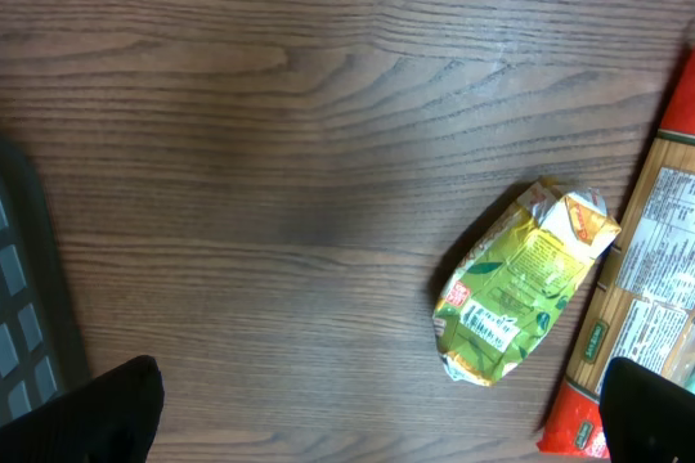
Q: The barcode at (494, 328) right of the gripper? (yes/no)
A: Yes
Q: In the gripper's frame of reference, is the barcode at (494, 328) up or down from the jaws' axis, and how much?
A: 97 mm down
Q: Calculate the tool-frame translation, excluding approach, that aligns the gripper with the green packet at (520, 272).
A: 85 mm to the right; 56 mm down
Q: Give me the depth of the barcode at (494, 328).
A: 262 mm
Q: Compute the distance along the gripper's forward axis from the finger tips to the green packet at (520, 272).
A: 139 mm
